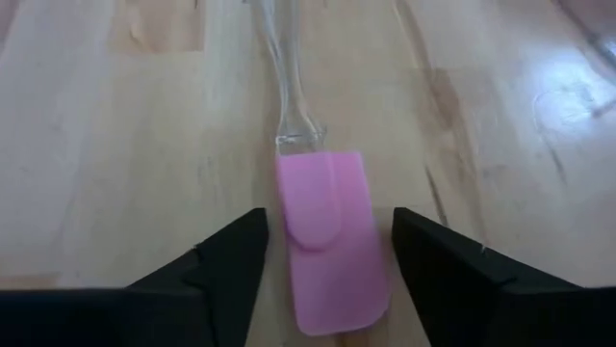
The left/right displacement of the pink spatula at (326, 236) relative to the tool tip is 5 millimetres left.
